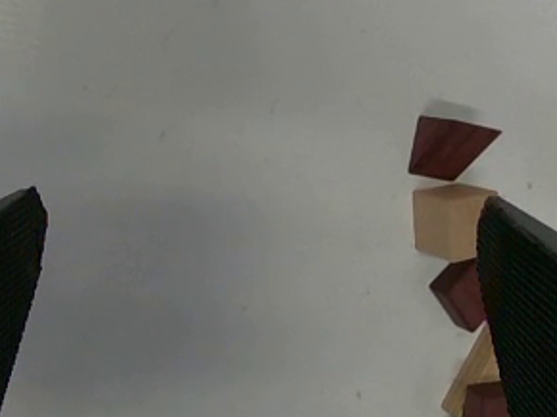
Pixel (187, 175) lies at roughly 320mm from the camera.
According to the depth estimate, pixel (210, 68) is 315mm from the camera.
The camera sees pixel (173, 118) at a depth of 312mm.
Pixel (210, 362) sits 341mm from the camera.
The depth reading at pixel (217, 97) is 319mm.
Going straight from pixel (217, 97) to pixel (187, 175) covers 36mm.
